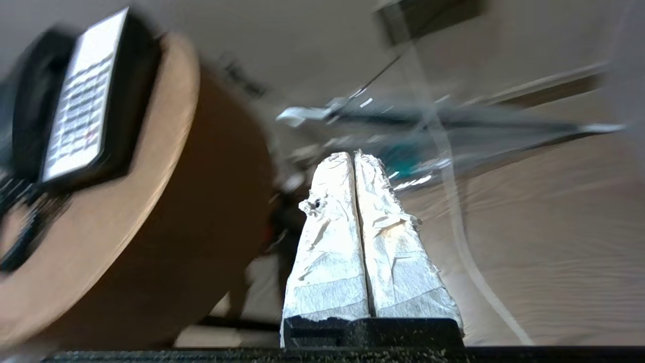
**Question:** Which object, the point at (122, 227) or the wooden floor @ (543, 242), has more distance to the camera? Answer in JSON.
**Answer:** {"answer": "wooden floor @ (543, 242)"}

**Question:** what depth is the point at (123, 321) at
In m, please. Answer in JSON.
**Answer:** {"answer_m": 0.313}

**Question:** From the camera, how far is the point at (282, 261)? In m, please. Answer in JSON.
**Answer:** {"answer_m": 0.906}

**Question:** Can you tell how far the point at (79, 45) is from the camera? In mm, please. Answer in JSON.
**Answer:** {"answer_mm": 392}

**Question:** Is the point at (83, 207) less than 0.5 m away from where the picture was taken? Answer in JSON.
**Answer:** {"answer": true}

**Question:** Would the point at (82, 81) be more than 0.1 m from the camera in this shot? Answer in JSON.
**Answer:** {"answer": true}

